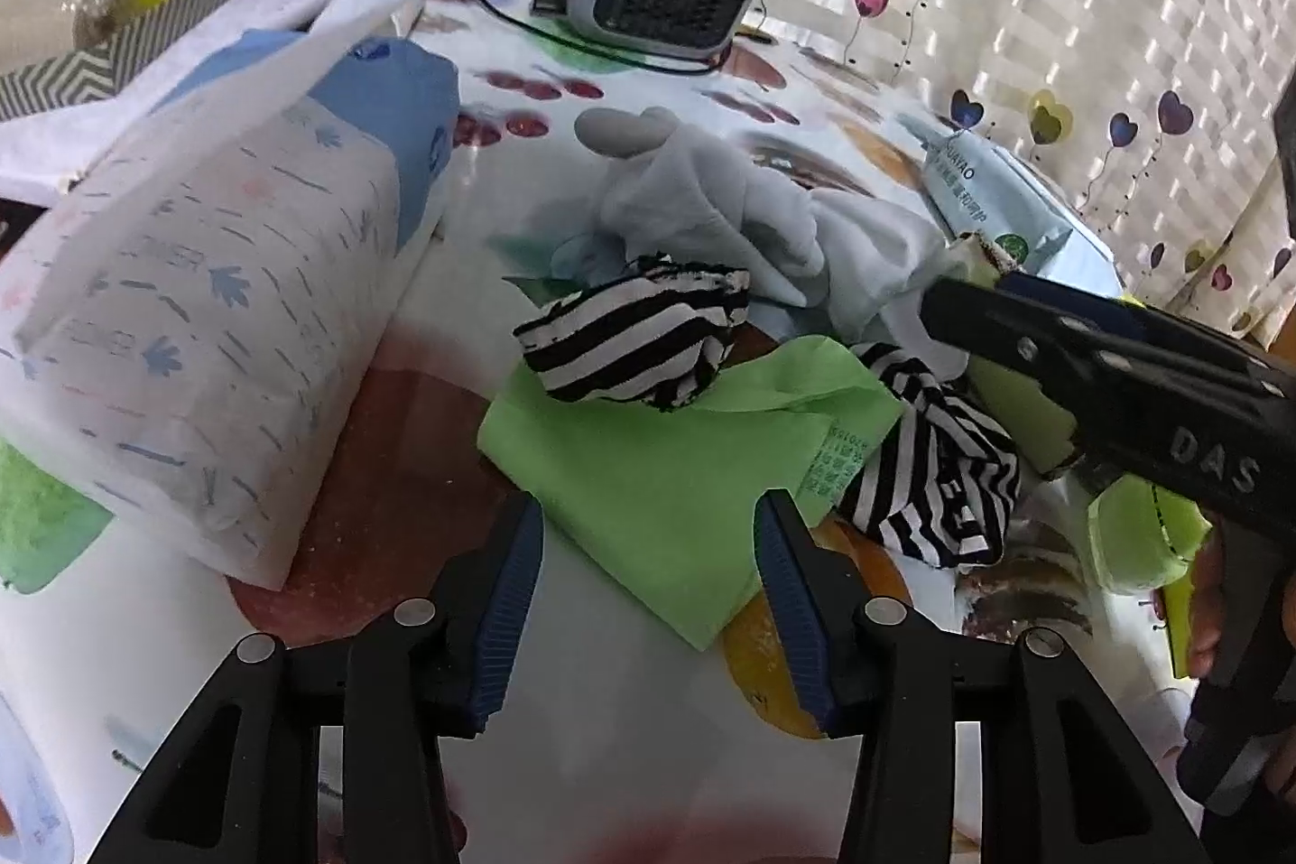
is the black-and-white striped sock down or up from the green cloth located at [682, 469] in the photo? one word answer Up
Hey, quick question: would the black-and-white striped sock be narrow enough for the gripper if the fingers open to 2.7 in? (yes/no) Yes
